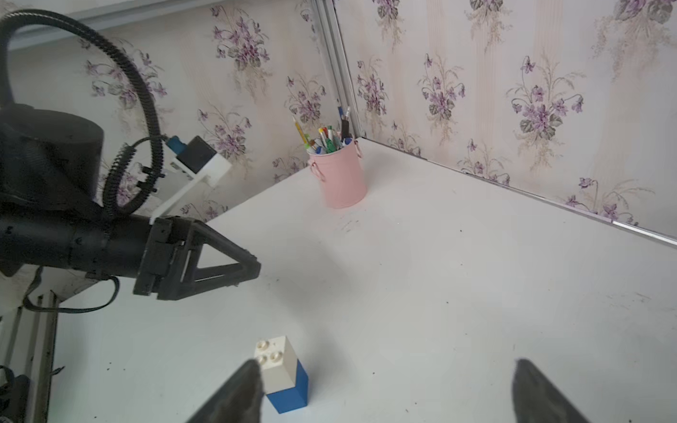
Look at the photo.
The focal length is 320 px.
Question: Give me the range from the camera to the spot at (381, 314). Tell me briefly.
Answer: The spot at (381, 314) has a depth from the camera of 43.2 cm.

Question: How far off is the spot at (66, 384) from whoever took this picture? Tell me briefly.
Answer: Along the camera's viewing axis, the spot at (66, 384) is 50.4 cm out.

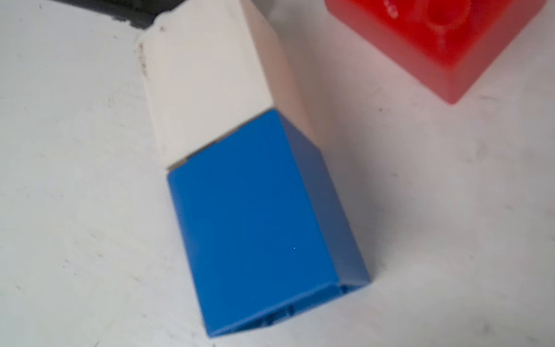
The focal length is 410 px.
Question: Give me the range from the camera to the spot at (177, 182). Tell me briefly.
Answer: The spot at (177, 182) has a depth from the camera of 10.3 cm.

Question: How far off is the spot at (141, 19) from whoever took this picture? Tell me briefly.
Answer: Along the camera's viewing axis, the spot at (141, 19) is 12.6 cm out.

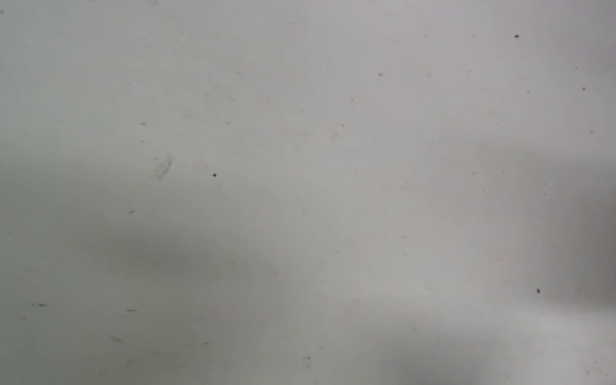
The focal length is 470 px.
Question: Give me the range from the camera to the spot at (580, 351). Tell me briefly.
Answer: The spot at (580, 351) has a depth from the camera of 20.4 cm.

Question: How far off is the spot at (341, 316) from whoever took this picture? Tell me briefly.
Answer: Along the camera's viewing axis, the spot at (341, 316) is 17.1 cm out.

